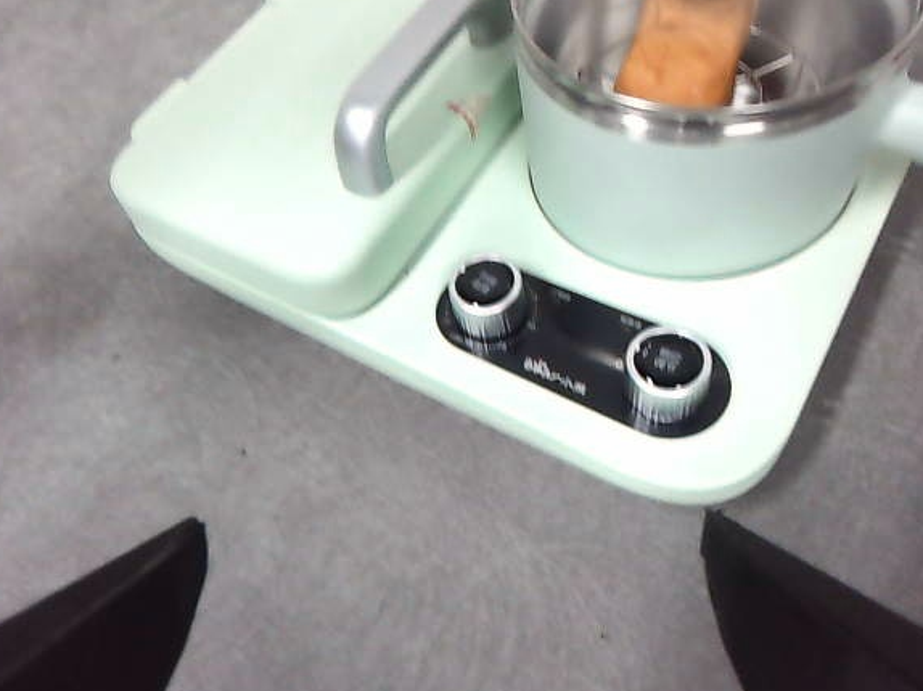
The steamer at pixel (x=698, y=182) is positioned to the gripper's right.
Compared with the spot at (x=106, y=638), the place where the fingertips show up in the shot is higher.
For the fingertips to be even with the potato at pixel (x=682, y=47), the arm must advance 212 millimeters.
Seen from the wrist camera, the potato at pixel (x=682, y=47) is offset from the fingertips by 91 millimeters right.
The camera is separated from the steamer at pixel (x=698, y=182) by 274 millimeters.
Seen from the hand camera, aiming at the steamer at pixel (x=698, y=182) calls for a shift up.
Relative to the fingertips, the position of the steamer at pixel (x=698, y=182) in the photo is higher.
